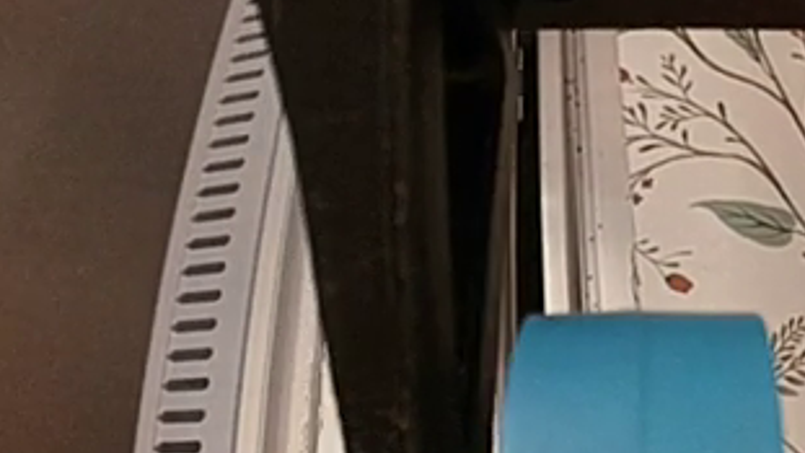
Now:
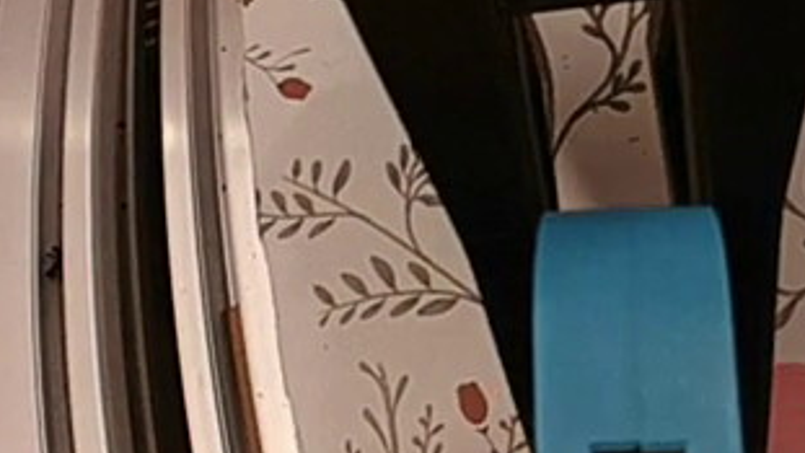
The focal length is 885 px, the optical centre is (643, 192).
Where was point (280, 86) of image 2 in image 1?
[667, 279]
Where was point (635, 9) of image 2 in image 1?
out of view
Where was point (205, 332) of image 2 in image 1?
out of view
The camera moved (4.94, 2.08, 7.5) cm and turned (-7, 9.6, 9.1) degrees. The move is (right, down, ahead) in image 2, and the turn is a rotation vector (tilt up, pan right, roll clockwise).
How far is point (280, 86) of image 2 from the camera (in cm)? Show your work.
Same point in image 1: (667, 279)
Lens distortion: too large to triangulate
Estimated depth ≈ 19.8 cm
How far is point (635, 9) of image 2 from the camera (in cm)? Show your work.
Same point in image 1: out of view, so can't triangulate
Estimated depth ≈ 20.5 cm
